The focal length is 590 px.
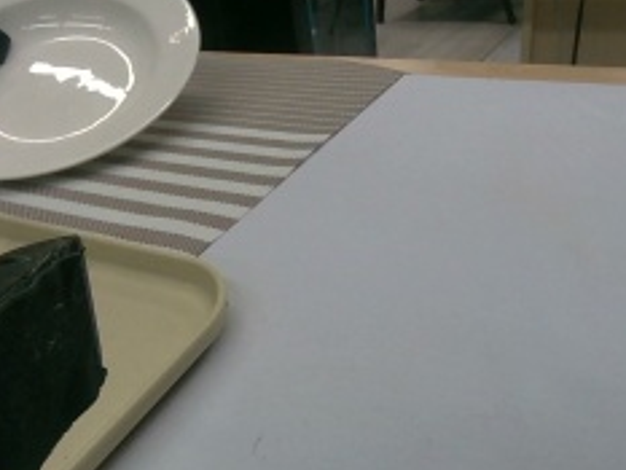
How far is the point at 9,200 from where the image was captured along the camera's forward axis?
0.351m

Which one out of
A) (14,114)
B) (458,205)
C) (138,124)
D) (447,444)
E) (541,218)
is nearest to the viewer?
(447,444)

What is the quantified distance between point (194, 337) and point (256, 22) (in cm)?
147.8

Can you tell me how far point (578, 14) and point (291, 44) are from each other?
2.426ft

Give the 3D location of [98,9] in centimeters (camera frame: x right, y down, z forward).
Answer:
(-15.7, -16.5, 44.6)

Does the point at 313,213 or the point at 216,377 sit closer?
the point at 216,377

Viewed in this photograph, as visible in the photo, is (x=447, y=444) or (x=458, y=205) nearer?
(x=447, y=444)

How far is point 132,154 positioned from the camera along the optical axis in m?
0.385

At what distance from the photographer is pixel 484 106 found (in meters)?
0.384

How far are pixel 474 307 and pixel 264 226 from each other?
114 millimetres

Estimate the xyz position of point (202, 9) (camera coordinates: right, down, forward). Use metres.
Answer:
(-0.260, -0.537, 1.436)

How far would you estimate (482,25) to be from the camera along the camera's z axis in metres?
3.076

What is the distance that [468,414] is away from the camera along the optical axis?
0.571 feet

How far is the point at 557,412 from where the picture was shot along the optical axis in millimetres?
169

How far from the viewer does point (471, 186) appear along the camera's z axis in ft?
0.966

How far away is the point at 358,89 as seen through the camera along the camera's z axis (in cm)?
43.8

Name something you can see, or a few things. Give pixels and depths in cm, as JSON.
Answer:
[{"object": "plate", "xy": [30, 65], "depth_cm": 43.4}]

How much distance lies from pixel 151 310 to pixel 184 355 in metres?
0.046
